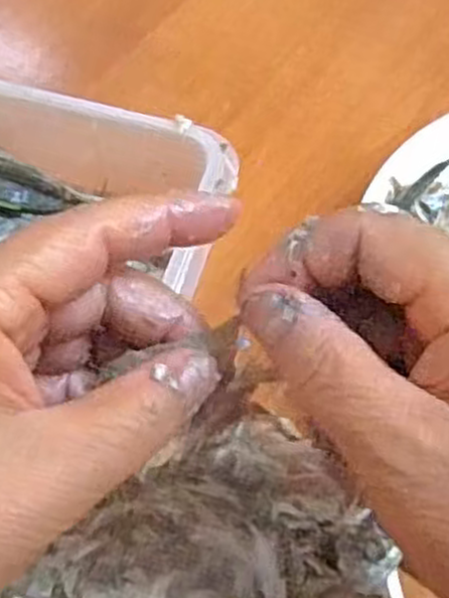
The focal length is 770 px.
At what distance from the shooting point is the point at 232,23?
419 millimetres

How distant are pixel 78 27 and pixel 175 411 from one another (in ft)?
0.955

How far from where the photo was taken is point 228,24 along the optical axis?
0.419m

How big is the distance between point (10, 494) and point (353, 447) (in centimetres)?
8.0

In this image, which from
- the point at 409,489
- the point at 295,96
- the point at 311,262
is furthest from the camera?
the point at 295,96

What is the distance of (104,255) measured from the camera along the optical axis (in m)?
0.201

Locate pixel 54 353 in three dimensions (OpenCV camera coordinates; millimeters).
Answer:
(-49, 15, 227)

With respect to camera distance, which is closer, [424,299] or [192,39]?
[424,299]

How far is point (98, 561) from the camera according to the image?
0.264 m

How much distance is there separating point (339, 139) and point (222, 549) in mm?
209

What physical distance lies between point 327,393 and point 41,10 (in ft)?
1.079

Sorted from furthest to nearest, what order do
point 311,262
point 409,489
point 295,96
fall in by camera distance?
point 295,96 → point 311,262 → point 409,489

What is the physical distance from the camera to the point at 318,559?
27.2 cm

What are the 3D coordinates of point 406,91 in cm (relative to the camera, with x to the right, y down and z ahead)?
(9.5, -10.9, 39.4)

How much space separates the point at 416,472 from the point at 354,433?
1.7 centimetres

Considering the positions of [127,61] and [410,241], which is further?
[127,61]

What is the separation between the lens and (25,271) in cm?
18.8

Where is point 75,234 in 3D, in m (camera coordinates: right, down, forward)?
(-0.038, -0.017, 0.195)

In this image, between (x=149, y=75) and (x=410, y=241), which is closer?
(x=410, y=241)

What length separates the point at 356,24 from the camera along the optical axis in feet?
1.366

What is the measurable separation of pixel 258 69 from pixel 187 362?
23.5cm

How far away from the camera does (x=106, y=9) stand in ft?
1.411

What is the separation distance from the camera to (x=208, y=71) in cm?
40.1
